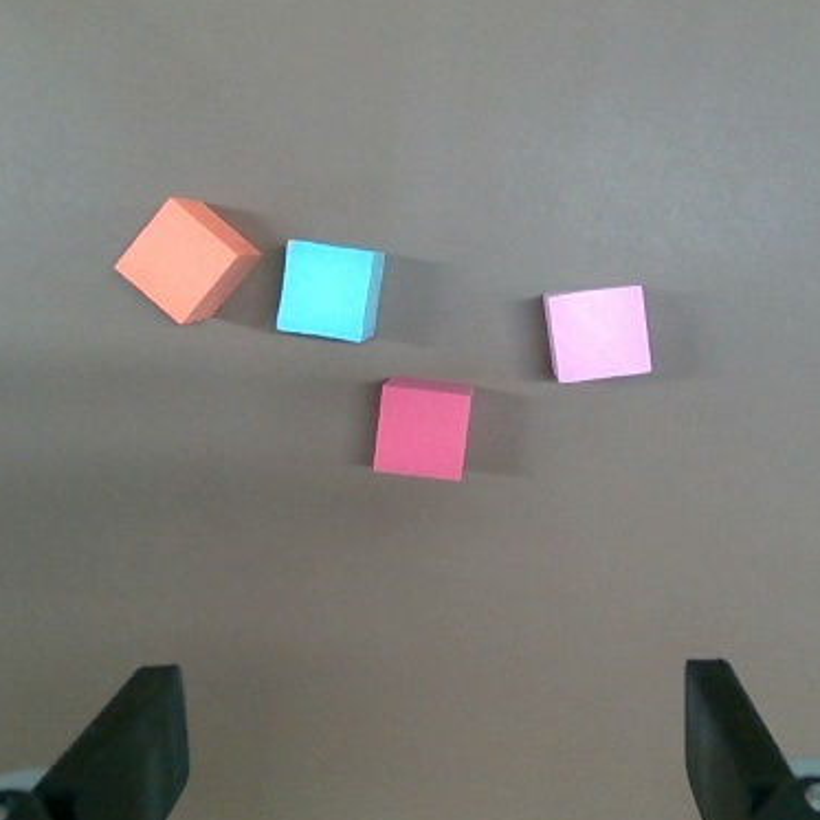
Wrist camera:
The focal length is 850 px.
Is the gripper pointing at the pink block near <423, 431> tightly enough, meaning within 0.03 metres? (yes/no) No.
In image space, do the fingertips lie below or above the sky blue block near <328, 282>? Below.
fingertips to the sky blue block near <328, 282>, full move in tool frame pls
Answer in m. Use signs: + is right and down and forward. (-0.095, -0.067, 0.414)
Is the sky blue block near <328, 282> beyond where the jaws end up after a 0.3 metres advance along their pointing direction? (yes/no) Yes.
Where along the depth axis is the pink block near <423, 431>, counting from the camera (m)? 0.575
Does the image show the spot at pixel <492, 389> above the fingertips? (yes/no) Yes.
